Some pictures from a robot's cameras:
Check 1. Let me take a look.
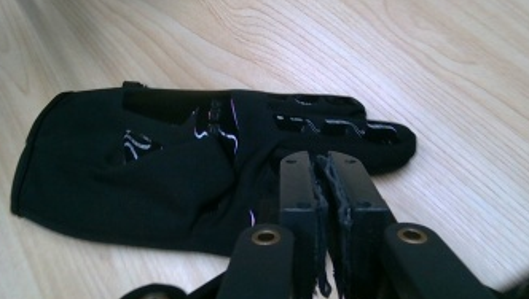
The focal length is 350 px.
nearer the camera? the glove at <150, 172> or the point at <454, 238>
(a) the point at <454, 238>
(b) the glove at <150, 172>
(a)

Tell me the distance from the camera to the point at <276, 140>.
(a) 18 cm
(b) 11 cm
(a)

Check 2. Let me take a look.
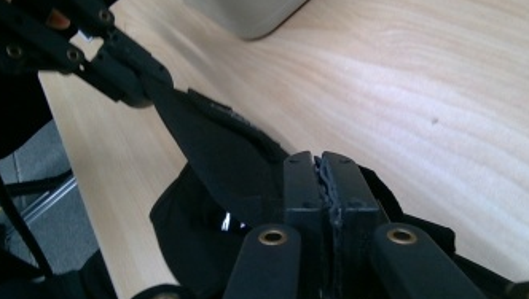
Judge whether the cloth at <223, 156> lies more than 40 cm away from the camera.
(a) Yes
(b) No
(b)

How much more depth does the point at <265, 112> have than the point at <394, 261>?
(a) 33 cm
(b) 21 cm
(b)

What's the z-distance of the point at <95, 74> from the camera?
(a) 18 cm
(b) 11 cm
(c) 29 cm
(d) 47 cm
(a)

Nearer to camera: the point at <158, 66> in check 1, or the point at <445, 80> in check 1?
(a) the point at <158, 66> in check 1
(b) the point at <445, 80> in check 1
(b)

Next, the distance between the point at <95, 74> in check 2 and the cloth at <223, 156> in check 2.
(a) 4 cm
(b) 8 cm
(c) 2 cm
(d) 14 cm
(b)

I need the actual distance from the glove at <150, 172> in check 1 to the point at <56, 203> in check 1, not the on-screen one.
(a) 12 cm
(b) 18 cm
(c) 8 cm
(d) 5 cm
(d)

